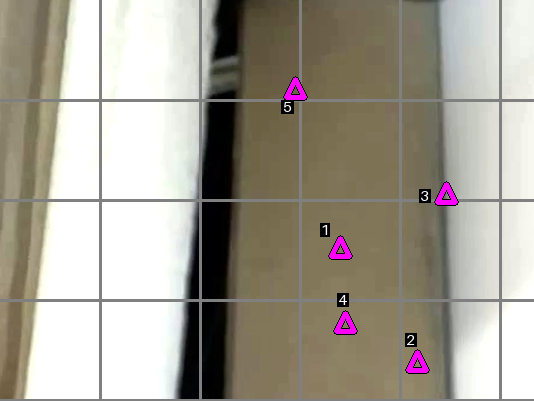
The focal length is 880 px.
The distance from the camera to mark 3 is 15.7cm.
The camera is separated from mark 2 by 14.8cm.
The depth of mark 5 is 15.1cm.
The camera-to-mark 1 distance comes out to 14.9cm.
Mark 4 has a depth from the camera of 14.7cm.
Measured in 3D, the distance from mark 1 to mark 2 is 2.3cm.
